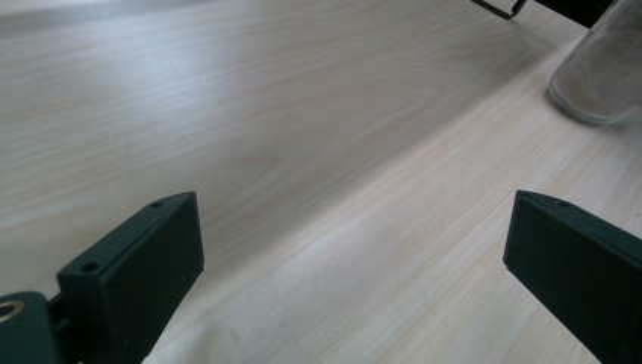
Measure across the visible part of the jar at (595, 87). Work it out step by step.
Physical span ≈ 6.3 cm
Edges: (595, 25), (595, 123)
Span in the image = 123 - 25 = 98 px
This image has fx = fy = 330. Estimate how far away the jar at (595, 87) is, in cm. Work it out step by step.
Distance = focal length × physical span / span in the image = 330 × 6.3 / 98 = 21.2 cm
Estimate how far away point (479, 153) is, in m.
0.192
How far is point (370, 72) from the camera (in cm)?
22.1
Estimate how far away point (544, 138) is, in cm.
21.2
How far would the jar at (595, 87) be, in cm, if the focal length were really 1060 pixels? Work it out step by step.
Distance = focal length × physical span / span in the image = 1060 × 6.3 / 98 = 68.1 cm
